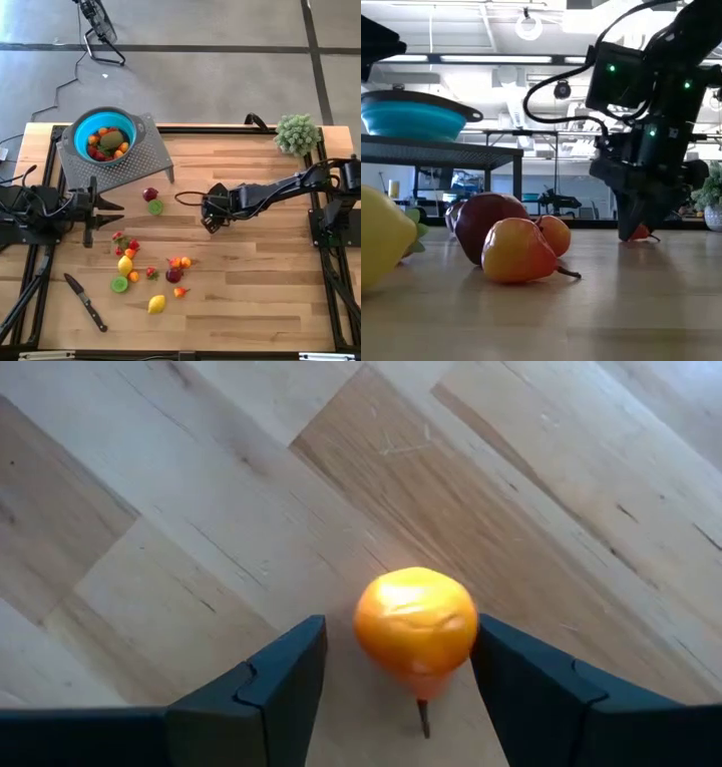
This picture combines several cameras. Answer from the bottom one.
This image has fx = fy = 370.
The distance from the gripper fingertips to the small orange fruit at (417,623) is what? 0.024 m
